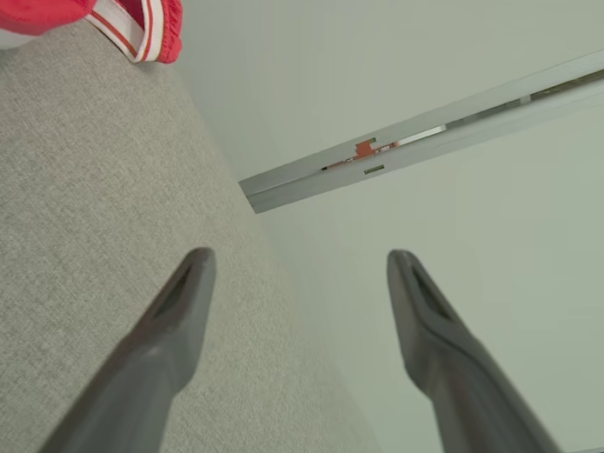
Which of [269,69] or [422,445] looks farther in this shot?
[422,445]

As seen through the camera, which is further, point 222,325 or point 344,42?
point 344,42

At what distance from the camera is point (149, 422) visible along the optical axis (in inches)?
2.60

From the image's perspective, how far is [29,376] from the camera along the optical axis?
0.166 metres

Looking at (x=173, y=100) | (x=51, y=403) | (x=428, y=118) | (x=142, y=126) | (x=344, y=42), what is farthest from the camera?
(x=428, y=118)

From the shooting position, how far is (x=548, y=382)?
98.6cm

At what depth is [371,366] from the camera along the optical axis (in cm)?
100.2

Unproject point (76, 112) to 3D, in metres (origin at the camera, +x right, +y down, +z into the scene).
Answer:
(-0.128, -0.065, 0.236)

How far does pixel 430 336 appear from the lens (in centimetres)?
7.9

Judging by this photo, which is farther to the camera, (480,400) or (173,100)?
(173,100)

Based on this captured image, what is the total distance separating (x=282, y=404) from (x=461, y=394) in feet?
1.085

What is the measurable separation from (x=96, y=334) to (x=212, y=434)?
0.362 feet

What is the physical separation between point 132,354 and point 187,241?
0.789 ft

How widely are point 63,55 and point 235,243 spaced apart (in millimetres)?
199

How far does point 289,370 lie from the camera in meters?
0.409

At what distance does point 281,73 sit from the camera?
2.220ft

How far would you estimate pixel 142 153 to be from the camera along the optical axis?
28.5 cm

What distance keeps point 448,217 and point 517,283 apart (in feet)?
0.706

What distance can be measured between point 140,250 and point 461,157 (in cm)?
61.6

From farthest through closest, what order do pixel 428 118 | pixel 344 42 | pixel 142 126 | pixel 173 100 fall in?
pixel 428 118, pixel 344 42, pixel 173 100, pixel 142 126

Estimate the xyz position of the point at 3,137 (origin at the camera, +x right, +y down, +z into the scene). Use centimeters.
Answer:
(-13.6, -4.1, 18.8)

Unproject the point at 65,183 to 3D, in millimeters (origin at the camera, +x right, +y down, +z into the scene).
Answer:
(-122, -23, 214)

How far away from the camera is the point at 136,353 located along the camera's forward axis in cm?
7.0
